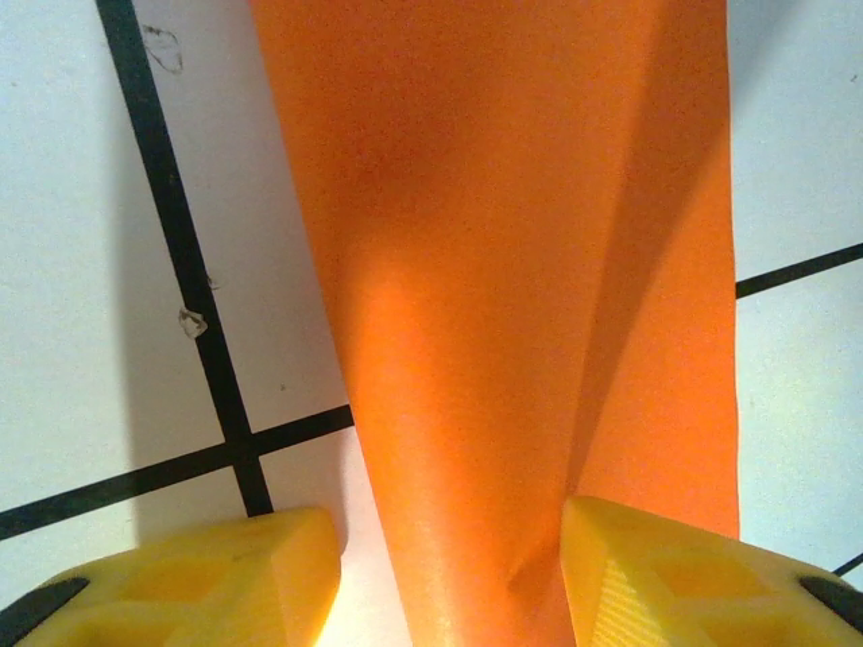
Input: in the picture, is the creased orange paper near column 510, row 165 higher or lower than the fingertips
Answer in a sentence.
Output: The creased orange paper near column 510, row 165 is higher in the picture.
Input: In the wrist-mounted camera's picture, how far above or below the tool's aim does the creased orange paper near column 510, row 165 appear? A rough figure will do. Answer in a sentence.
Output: The up/down move of the end effector in its own frame that lines it up with the creased orange paper near column 510, row 165 is 57 millimeters up.
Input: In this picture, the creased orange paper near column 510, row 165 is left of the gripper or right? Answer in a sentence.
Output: To line up with the creased orange paper near column 510, row 165, the gripper must shift right.
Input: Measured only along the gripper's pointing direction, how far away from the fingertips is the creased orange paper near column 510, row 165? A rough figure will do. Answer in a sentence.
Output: Only counting the approach direction, the creased orange paper near column 510, row 165 is forward of the fingertip plane by 21 millimeters.
